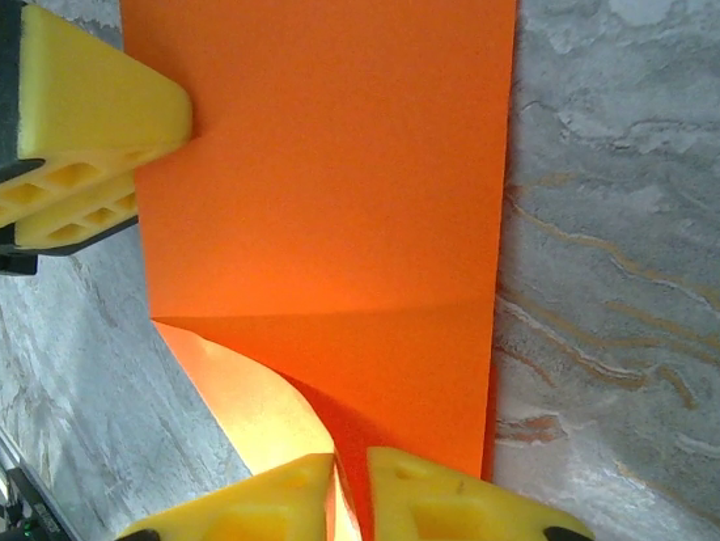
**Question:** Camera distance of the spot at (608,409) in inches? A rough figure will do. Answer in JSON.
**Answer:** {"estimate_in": 4}

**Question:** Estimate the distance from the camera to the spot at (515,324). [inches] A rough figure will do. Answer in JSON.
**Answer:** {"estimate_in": 4}

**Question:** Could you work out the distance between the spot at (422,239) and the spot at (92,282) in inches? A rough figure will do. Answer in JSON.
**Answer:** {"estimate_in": 9}

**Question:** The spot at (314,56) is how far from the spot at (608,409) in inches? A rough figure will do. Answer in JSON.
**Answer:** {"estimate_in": 4}

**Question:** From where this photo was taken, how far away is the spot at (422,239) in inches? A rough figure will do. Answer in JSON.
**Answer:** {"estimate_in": 4}

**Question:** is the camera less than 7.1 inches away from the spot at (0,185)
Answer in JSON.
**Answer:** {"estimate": true}

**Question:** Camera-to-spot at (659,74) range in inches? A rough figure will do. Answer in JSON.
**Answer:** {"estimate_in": 4}

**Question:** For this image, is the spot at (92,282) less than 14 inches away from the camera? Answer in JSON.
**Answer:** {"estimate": true}

